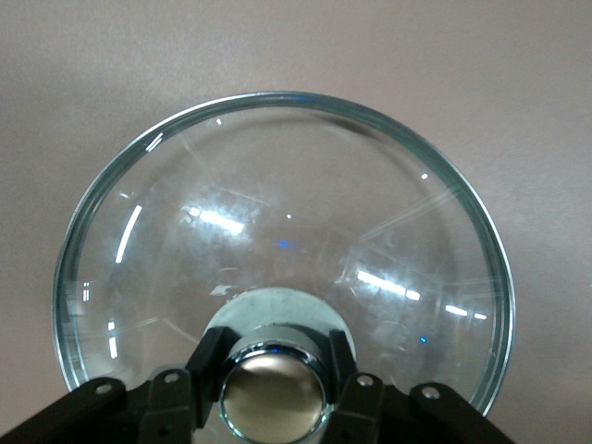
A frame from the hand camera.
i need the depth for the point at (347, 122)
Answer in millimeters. About 194mm.
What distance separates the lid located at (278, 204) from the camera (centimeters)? Estimated at 20.4cm.
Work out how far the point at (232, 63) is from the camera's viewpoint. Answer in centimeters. Roughly 19.6cm.
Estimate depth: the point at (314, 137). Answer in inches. Its depth is about 7.7in.
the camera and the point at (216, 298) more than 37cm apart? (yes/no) no
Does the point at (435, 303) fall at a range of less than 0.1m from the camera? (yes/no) no
